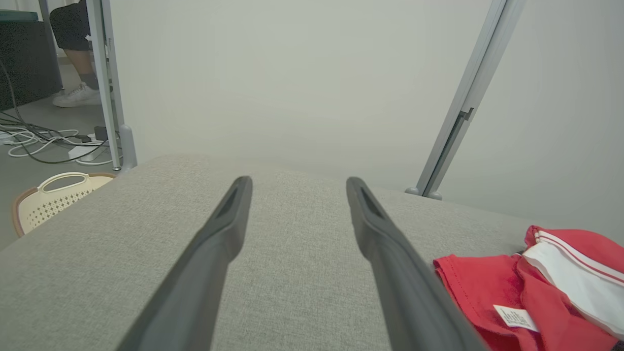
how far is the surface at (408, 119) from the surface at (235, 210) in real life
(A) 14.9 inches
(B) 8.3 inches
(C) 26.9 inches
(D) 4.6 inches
C
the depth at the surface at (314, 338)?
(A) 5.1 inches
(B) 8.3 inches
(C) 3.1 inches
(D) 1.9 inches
B
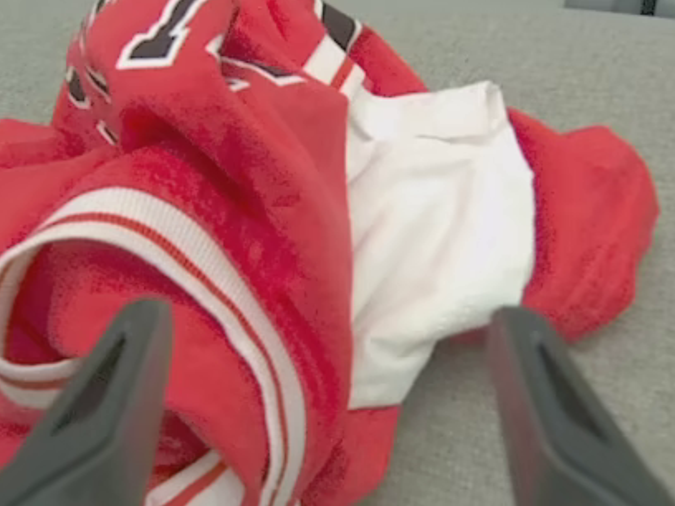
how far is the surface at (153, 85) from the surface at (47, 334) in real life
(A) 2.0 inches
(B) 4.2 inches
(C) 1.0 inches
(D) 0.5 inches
A
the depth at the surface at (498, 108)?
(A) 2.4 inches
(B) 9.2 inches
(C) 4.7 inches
B
